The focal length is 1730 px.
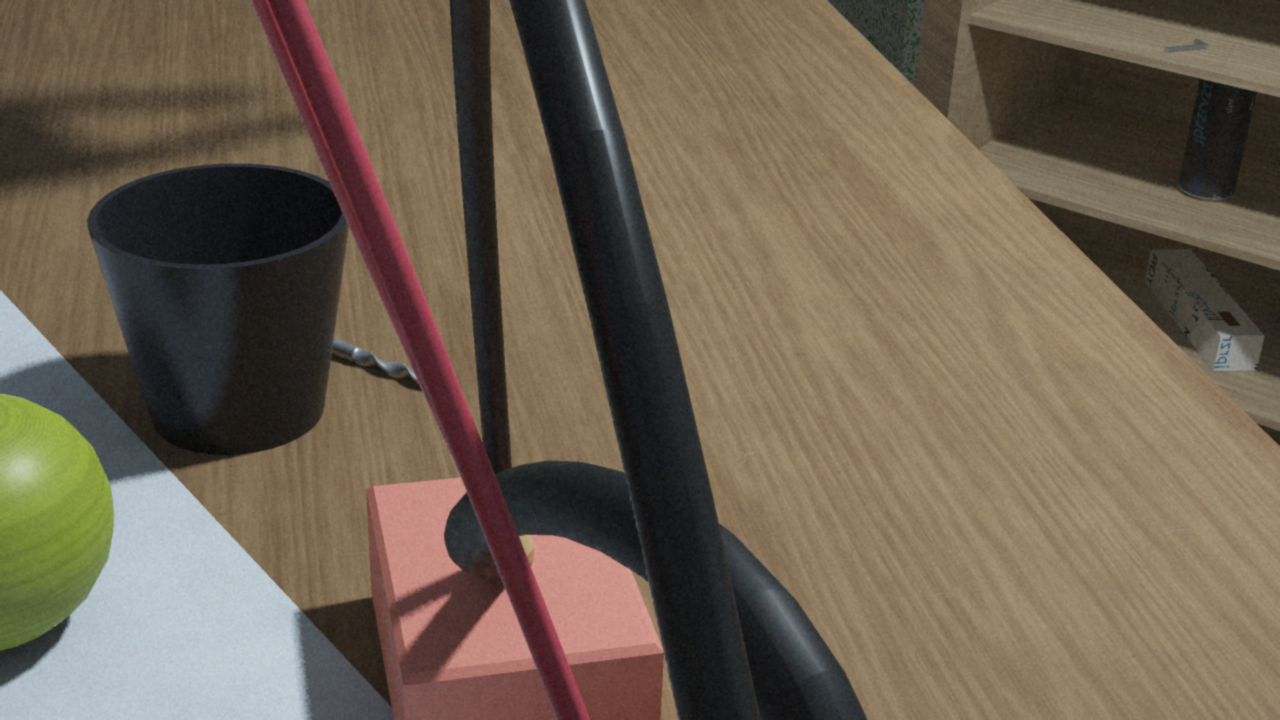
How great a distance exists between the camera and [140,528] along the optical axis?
0.556 m

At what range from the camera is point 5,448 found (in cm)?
47.1

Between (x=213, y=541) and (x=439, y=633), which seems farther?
(x=213, y=541)

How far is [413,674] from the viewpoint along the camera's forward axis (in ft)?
1.423

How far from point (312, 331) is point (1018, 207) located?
0.370 meters

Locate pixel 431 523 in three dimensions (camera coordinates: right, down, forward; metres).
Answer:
(-0.059, 0.047, 0.492)

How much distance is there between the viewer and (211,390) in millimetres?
578

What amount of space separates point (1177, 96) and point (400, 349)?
4.462 feet

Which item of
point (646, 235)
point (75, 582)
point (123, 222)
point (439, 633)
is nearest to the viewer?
point (646, 235)

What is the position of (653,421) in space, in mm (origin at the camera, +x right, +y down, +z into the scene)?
(1, 5, 154)

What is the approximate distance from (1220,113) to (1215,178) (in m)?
0.064

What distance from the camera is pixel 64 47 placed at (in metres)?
0.958

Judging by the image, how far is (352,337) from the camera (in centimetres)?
67.4

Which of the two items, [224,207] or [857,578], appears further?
[224,207]

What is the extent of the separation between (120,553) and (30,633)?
0.062 metres

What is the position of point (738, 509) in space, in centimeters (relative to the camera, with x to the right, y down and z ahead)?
(3.3, 5.0, 57.8)

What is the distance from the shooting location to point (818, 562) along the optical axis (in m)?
0.553

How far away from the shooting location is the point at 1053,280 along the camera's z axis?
741 mm

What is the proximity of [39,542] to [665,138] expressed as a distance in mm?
467

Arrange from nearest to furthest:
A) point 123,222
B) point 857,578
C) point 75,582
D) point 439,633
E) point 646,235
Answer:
point 646,235, point 439,633, point 75,582, point 857,578, point 123,222

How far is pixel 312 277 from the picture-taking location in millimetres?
571

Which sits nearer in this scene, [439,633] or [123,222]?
[439,633]

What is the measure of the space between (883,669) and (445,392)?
0.374 meters
